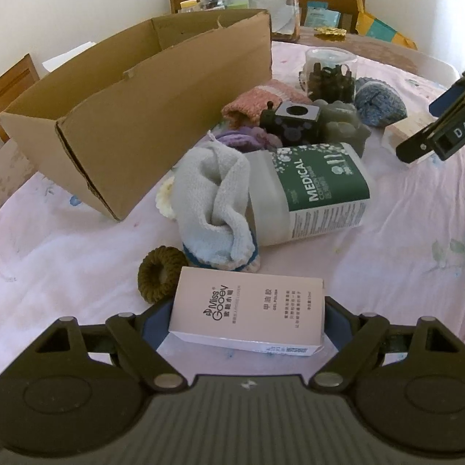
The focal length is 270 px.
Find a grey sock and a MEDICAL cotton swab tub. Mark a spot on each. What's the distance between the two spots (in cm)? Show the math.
Grey sock: at (214, 202), depth ≈ 14.3 cm
MEDICAL cotton swab tub: at (309, 191), depth ≈ 15.7 cm
Offset in the image plane ≈ 5.5 cm
Depth offset = 15.7 − 14.3 = 1.4 cm
Straight-line distance = √(offset in the image plane² + depth offset²) = √(5.5² + 1.4²) = 5.7 cm
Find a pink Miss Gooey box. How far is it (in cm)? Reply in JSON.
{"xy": [251, 311], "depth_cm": 13.0}
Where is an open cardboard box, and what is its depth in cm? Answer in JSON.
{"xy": [134, 99], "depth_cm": 16.9}
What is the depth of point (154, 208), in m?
0.22
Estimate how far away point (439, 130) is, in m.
0.15
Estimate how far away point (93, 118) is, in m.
0.15
